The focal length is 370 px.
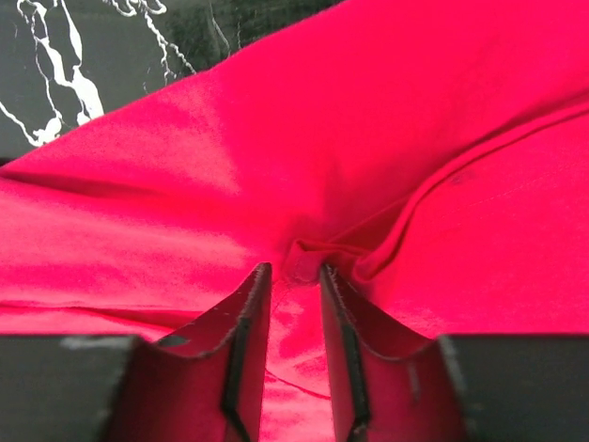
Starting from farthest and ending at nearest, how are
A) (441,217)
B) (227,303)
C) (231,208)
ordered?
(231,208) > (441,217) > (227,303)

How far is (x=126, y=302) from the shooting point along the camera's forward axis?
19.5 cm

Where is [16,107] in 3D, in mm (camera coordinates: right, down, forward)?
(-130, -53, 173)

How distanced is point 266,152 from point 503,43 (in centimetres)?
7.9

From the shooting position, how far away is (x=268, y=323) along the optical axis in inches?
5.23

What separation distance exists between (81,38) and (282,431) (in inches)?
8.25

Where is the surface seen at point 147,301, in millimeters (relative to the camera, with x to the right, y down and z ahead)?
(-76, 42, 190)

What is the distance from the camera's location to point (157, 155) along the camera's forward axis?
0.487 feet

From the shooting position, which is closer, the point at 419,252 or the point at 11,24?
the point at 419,252

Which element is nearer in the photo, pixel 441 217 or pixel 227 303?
pixel 227 303

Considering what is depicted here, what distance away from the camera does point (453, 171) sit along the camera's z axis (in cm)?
12.0

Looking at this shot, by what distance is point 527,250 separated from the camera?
0.124 meters

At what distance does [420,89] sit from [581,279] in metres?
0.085

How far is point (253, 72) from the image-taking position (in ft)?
0.404

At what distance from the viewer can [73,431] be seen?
0.096ft

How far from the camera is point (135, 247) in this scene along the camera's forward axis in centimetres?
17.7

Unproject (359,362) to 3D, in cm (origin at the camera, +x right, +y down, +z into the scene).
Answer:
(1.0, 2.3, 5.8)

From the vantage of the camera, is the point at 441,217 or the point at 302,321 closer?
the point at 441,217

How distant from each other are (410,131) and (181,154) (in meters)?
0.086

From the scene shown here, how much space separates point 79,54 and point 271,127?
9.1 cm

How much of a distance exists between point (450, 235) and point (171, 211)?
11.3 cm

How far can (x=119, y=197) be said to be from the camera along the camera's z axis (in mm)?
166

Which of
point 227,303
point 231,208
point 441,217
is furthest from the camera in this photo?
point 231,208
